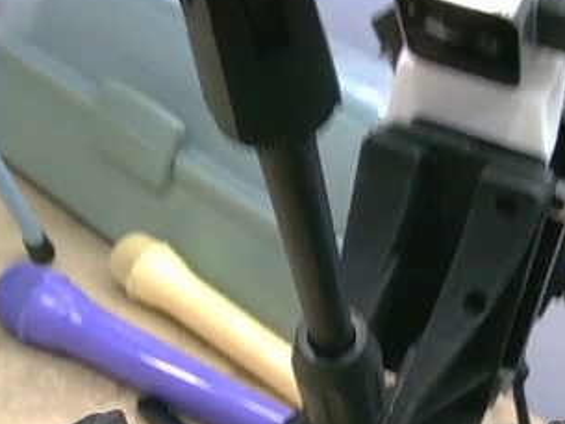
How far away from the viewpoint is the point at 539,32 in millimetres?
251

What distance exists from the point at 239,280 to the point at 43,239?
15.3cm

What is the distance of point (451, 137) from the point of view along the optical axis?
0.271 meters

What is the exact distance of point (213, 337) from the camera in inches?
23.43

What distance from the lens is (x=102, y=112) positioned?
66.7cm

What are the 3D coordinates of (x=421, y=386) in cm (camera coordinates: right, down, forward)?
(4.4, 5.5, 24.8)

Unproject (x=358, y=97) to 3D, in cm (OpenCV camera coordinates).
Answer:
(5.4, -7.9, 56.5)

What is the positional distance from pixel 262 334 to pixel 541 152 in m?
0.355

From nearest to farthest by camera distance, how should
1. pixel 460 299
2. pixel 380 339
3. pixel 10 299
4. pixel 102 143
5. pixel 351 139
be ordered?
pixel 460 299, pixel 380 339, pixel 10 299, pixel 351 139, pixel 102 143

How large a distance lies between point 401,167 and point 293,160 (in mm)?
123

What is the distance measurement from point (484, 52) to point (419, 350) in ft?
0.321

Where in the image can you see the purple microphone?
[134,349]

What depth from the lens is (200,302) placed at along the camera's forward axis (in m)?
0.604

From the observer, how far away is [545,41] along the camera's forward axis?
0.830 ft

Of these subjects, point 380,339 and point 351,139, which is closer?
point 380,339

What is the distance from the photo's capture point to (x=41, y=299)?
519 millimetres

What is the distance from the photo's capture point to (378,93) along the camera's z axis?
575 mm

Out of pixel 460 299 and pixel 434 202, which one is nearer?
pixel 460 299
